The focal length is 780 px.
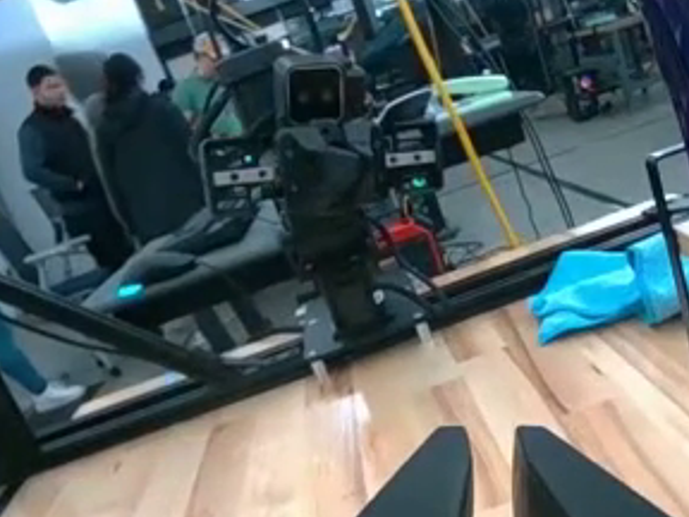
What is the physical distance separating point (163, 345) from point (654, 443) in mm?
490

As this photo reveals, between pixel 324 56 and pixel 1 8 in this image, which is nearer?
pixel 324 56

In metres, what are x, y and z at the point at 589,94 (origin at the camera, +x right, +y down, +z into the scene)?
(1.281, -0.852, 4.020)

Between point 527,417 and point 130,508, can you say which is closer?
point 527,417

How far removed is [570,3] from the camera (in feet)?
12.95

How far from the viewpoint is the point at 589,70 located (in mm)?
3978

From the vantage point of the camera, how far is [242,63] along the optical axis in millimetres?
638

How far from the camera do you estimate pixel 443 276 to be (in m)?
0.83

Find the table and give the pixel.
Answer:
(386, 451)

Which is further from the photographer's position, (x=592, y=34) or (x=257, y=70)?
(x=592, y=34)

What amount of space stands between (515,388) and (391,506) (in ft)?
1.69

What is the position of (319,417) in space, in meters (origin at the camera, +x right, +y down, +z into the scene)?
(-0.020, 0.135, 0.660)

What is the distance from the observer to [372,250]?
74.9cm

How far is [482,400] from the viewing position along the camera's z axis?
0.57m

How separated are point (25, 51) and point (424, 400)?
4123 mm

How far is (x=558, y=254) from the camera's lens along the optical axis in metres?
0.80

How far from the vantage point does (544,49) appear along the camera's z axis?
3.95m

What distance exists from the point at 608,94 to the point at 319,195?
3.80m
